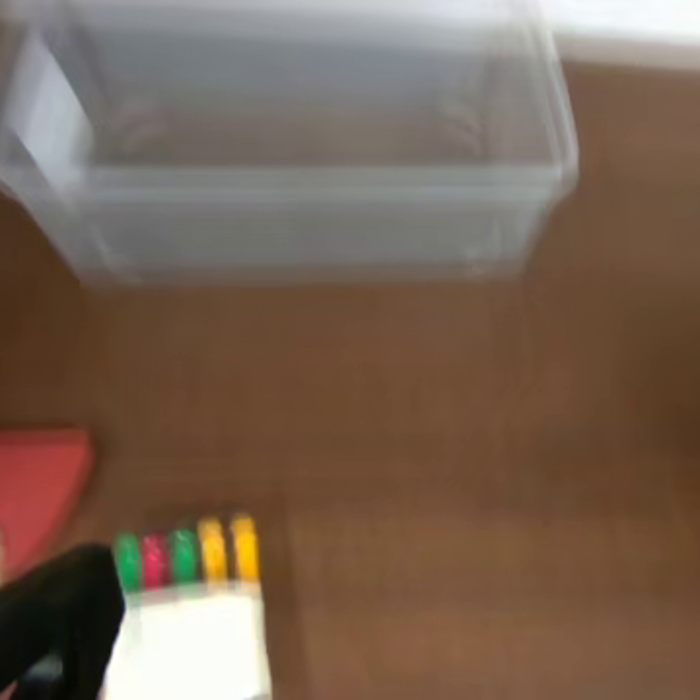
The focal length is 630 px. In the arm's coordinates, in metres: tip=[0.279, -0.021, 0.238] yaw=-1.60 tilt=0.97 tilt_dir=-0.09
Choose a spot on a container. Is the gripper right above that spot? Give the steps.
Container: at (269, 139)
Going straight down, the gripper lands at: (367, 663)
Error right in the picture ≈ -0.091 m
Error up in the picture ≈ 0.344 m
Picture right, in the arm's axes = (cos(yaw), sin(yaw)) = (cos(-1.60), sin(-1.60)) = (-0.029, -1.000)
Picture up, in the arm's axes = (-sin(yaw), cos(yaw)) = (1.000, -0.029)
Move = error right × picture right + error up × picture up = -0.091 × (-0.029, -1.000) + 0.344 × (1.000, -0.029) = (0.347, 0.081) m
New position = tip + move = (0.279, -0.021) + (0.347, 0.081) = (0.626, 0.060) m
Length of the move = √(0.347² + 0.081²) = 0.356 m
Lined up (within 0.02 m)? 0.356 ≥ 0.02, so no
